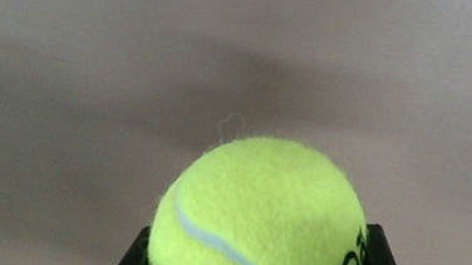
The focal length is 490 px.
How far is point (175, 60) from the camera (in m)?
0.28
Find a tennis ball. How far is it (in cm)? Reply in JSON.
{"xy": [256, 251], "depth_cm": 11.4}
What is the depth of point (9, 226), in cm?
33.4
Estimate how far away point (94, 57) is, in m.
0.29
